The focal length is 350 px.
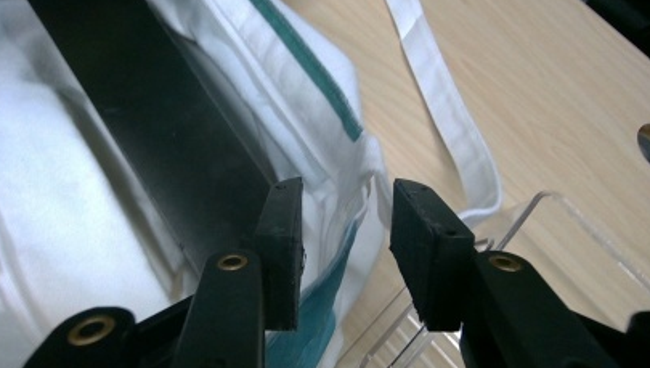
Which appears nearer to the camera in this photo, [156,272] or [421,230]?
[421,230]

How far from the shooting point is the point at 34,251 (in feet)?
0.549

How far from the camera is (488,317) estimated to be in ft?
0.203

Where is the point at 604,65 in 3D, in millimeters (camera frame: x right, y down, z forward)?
(257, -109, 323)

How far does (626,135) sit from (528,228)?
142 millimetres

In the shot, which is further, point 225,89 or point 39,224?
point 225,89

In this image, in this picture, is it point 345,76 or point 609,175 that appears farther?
point 609,175

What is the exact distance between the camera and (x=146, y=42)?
0.170 meters

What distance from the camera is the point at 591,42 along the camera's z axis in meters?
0.330

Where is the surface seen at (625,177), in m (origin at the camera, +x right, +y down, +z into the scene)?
(0.241, -0.005, 0.283)

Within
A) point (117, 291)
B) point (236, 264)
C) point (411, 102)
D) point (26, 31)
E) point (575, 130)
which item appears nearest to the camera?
point (236, 264)

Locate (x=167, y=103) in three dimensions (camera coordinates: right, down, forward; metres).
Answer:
(-0.074, -0.038, 0.162)

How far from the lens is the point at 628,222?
0.880 feet

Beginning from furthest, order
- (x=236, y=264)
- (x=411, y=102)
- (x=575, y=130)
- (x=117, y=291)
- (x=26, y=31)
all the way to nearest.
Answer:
(x=575, y=130) > (x=411, y=102) > (x=26, y=31) > (x=117, y=291) > (x=236, y=264)

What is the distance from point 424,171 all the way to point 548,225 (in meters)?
0.099

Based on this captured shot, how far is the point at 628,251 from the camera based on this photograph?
0.259m

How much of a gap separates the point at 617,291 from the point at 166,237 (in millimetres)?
299

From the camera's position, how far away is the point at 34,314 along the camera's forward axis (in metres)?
0.160

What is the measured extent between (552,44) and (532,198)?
0.530 feet

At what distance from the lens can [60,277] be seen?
0.547ft

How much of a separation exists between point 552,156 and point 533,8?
0.156m

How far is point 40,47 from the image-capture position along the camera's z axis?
0.199 metres

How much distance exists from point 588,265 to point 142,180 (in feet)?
0.951
